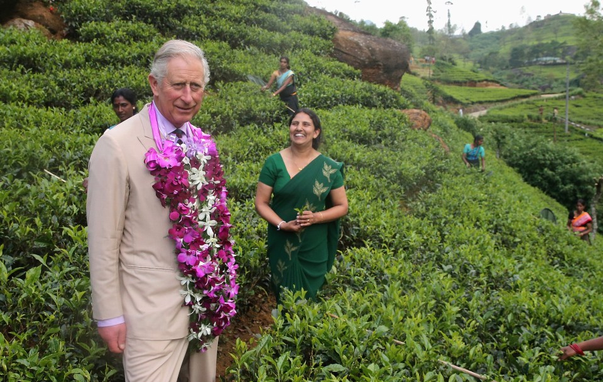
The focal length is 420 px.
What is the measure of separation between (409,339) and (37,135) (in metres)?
4.52

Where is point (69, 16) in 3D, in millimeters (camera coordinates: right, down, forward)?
(-5200, -3912, 9352)

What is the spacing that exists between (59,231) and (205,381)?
1.93 m

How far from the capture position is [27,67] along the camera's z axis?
290 inches

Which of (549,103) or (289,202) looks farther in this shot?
(549,103)

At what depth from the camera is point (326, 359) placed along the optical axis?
228cm

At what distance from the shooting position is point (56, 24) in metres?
9.34

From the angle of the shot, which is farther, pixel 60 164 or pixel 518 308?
pixel 60 164

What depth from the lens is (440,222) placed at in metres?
5.92

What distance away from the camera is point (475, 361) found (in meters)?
2.63

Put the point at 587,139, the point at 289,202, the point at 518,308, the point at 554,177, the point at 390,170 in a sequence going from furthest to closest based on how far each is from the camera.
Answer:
1. the point at 587,139
2. the point at 554,177
3. the point at 390,170
4. the point at 518,308
5. the point at 289,202

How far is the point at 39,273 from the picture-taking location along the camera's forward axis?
2.33 m

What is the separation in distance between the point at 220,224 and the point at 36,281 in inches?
50.2

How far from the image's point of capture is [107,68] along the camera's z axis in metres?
7.87

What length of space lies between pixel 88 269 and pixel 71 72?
19.3 ft

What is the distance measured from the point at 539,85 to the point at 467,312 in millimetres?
68295

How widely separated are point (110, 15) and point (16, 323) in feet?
31.7

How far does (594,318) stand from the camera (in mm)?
3680

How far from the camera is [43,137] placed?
4586mm

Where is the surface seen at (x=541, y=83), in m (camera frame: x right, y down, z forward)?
(35.63, -16.02, 61.91)

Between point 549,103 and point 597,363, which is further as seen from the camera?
point 549,103

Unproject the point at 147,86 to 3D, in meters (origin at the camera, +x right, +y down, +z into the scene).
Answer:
(-2.80, -1.90, 7.61)

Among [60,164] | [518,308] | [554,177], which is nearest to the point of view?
[518,308]
